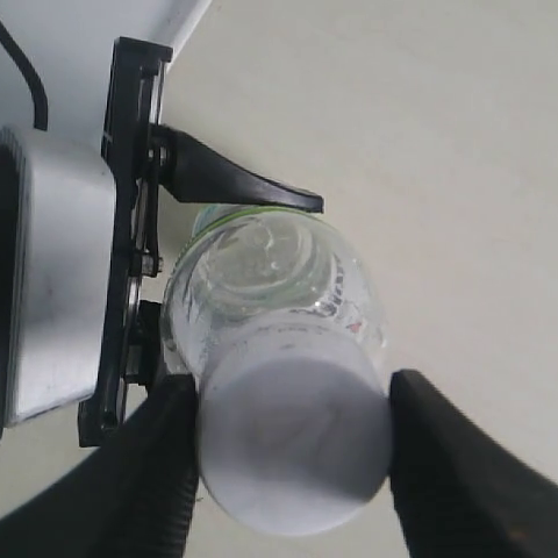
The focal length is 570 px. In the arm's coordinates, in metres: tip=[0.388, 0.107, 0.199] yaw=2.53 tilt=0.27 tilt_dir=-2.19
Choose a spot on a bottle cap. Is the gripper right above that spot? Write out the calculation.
Bottle cap: at (293, 436)
Spot straight below the gripper: (293, 416)
Offset right in the picture ≈ -0.001 m
Offset up in the picture ≈ 0.003 m
Picture right, in the arm's axes = (cos(yaw), sin(yaw)) = (cos(2.53), sin(2.53)) = (-0.819, 0.574)
Picture up, in the arm's axes = (-sin(yaw), cos(yaw)) = (-0.574, -0.819)
Move = offset right * picture right + offset up * picture up = -0.001 * (-0.819, 0.574) + 0.003 * (-0.574, -0.819) = (-0.001, -0.003) m
Target = tip + move = (0.388, 0.107) + (-0.001, -0.003) = (0.387, 0.104) m
Distance to move = sqrt((-0.001)^2 + (-0.003)^2) = 0.003 m
Lined up (within 0.02 m)? 0.003 < 0.02, so yes
